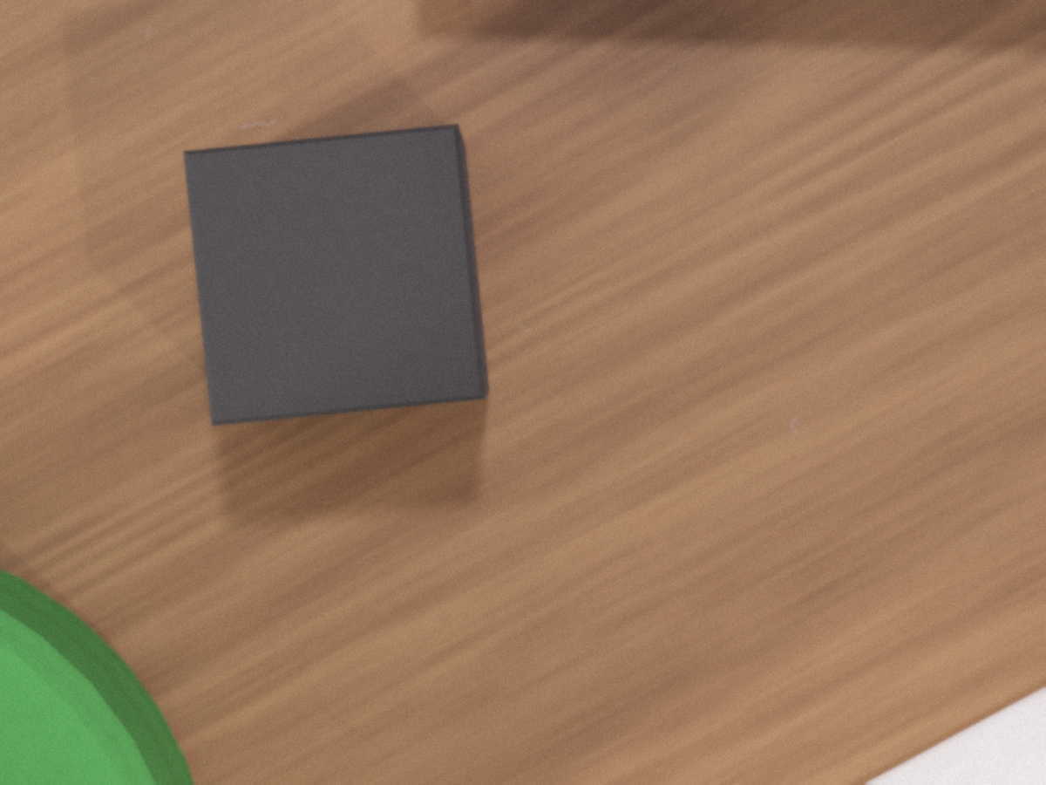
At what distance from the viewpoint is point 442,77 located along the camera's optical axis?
0.39 metres

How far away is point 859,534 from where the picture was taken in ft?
1.27

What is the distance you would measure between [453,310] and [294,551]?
0.224 ft

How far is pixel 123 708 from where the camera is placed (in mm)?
364

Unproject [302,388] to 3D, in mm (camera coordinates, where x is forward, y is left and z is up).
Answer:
(343, 35, 1)

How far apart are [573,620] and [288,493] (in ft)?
0.18

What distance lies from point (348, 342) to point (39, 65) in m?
0.09

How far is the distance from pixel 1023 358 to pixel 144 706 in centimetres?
16.7

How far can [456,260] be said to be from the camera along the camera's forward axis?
1.123ft

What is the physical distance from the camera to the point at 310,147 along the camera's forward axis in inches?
13.45

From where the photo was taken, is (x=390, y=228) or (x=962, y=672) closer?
(x=390, y=228)

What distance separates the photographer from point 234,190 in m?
0.34

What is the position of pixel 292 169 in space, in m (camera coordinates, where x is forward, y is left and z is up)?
(0.342, 0.036, 0.035)

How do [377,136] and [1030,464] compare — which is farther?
[1030,464]

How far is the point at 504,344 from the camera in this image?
387 millimetres

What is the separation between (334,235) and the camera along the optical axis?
342 millimetres

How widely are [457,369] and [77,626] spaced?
0.290 feet

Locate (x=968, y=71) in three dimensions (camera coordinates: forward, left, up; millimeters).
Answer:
(385, -79, 57)

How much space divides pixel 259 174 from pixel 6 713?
9.8 centimetres

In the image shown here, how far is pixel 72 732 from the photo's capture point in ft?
1.16

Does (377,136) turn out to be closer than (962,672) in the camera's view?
Yes
